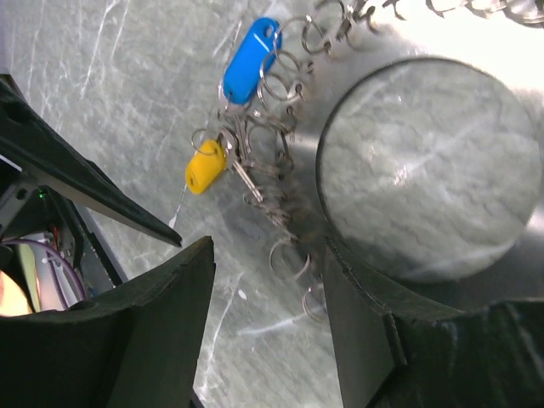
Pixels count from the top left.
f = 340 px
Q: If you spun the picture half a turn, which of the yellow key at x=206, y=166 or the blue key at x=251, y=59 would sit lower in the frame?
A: the blue key
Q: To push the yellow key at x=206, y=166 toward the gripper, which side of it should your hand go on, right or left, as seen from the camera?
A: left
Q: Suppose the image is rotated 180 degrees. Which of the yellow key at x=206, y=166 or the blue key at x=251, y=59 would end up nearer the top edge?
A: the yellow key
